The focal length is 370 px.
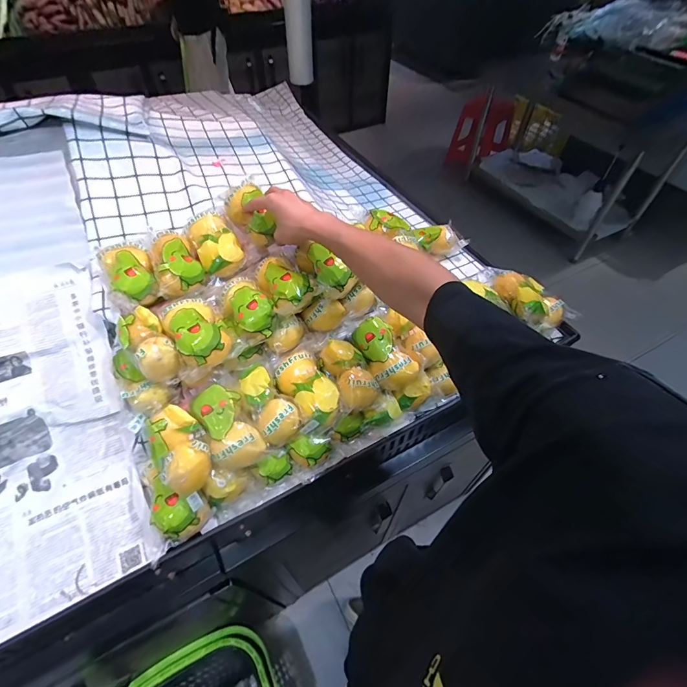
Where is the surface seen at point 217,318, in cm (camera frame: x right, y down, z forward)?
(-20.5, -4.0, 59.8)

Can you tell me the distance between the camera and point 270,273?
604mm

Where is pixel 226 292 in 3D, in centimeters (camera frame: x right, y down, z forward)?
(-18.6, -8.0, 58.5)

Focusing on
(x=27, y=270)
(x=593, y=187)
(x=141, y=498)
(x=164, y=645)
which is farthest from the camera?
(x=593, y=187)

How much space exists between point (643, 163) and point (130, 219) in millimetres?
2700

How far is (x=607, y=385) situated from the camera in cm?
23.7

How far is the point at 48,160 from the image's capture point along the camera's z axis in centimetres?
65.4

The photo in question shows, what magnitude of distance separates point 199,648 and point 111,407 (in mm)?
662

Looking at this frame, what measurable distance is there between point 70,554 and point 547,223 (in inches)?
110.35

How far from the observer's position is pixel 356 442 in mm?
593

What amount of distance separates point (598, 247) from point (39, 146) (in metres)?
2.67

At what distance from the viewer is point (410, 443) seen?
0.70m

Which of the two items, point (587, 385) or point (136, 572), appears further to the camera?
point (136, 572)

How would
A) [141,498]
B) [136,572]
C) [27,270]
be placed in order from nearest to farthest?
[136,572] → [141,498] → [27,270]

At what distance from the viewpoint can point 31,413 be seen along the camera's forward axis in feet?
1.86

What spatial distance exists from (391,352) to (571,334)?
0.41 m

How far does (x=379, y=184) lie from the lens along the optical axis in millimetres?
1133

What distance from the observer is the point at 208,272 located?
617 millimetres

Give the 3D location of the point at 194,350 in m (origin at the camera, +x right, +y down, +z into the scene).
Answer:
(-0.206, 0.009, 0.511)

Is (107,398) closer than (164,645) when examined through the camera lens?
Yes

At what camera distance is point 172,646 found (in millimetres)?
843

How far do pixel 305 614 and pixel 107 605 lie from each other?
3.091 ft

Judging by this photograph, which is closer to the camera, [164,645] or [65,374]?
[65,374]
